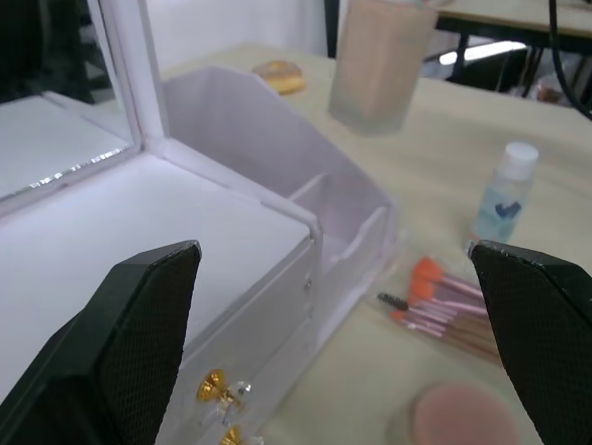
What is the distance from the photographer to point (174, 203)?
0.669 feet

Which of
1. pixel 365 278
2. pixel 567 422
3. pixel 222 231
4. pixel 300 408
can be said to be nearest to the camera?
pixel 567 422

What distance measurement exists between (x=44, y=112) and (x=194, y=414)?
22.0 cm

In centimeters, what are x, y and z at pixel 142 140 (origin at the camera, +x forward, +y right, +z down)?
(23.5, -9.1, -4.9)

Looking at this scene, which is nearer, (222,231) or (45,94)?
(222,231)

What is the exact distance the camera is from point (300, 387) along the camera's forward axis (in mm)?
252

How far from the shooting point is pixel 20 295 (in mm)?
156

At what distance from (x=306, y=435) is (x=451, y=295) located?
0.500 feet

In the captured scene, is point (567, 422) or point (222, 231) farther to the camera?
point (222, 231)

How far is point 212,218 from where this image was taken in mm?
196

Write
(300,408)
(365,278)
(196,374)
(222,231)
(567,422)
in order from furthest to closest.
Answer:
(365,278) → (300,408) → (222,231) → (196,374) → (567,422)

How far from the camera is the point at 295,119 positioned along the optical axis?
0.305 metres

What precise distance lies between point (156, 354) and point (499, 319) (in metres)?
0.072

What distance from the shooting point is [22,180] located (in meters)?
0.206

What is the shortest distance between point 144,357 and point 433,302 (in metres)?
0.270

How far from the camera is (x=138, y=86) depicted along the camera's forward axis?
217 mm

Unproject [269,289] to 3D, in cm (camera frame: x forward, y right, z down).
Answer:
(17.1, -1.2, 2.9)

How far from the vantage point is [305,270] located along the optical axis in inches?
7.75

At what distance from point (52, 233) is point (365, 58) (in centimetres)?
17.7

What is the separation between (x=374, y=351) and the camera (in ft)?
0.898

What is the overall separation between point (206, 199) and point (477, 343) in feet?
0.687

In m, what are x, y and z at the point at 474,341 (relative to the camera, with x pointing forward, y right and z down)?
(0.277, 0.125, 0.083)
